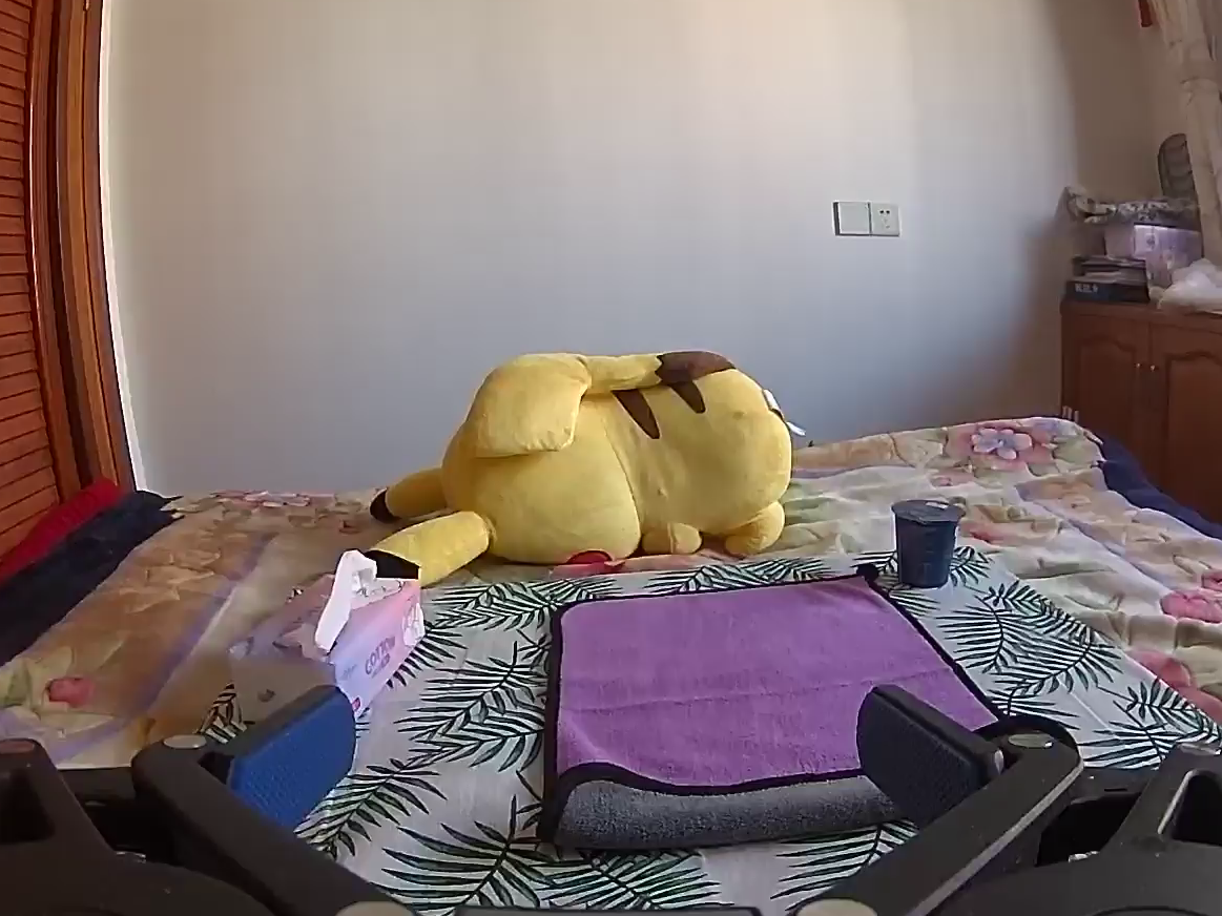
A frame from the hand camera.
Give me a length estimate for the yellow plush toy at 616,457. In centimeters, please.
37.6 cm
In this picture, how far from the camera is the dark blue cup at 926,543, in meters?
0.645 m
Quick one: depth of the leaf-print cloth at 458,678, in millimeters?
550 mm
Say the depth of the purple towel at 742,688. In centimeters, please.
50.7 cm
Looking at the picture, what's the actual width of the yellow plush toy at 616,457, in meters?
0.212 m
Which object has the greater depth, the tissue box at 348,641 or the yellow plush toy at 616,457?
the yellow plush toy
